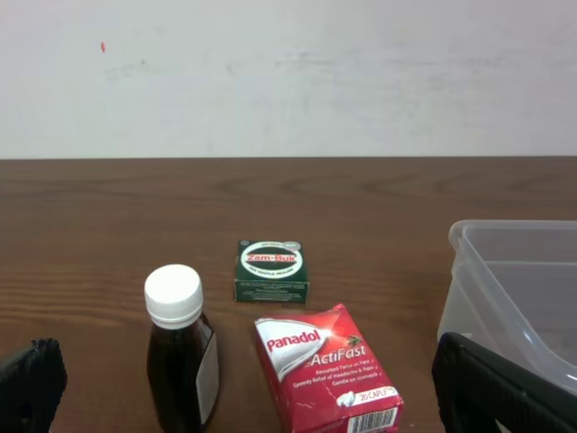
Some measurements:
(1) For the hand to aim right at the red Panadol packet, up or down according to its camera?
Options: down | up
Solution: down
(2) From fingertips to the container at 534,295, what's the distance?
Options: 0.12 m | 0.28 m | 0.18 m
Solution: 0.28 m
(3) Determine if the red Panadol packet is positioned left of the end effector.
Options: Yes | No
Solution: No
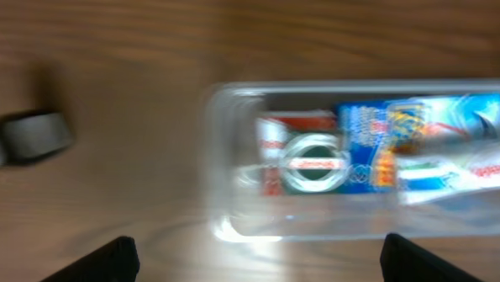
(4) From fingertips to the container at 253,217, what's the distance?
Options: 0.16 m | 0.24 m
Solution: 0.24 m
